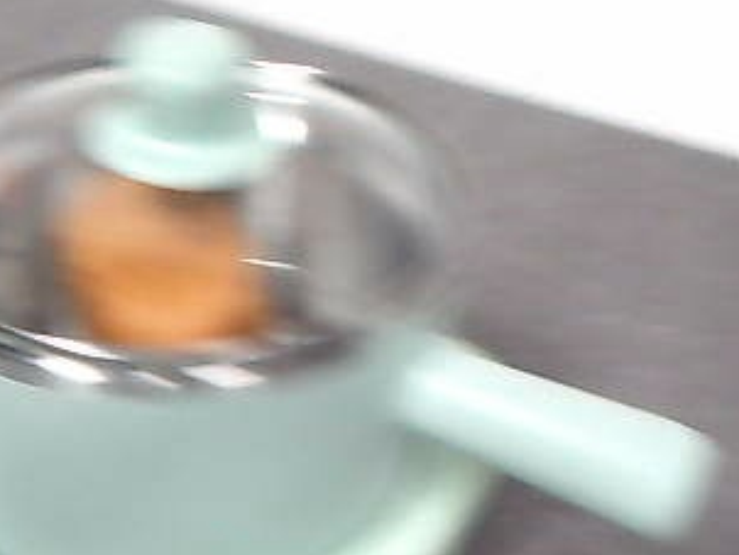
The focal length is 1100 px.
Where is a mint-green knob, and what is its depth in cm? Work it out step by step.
Position in the image: (179, 130)
Edges: (177, 20), (177, 187)
Size in pixels = 187 - 20 = 167 px
Actual size ≈ 4.3 cm
Depth = focal length · actual size / size in pixels = 1100 · 4.3 / 167 = 28.3 cm
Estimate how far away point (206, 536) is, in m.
0.299
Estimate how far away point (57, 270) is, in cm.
32.6
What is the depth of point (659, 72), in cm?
67.8
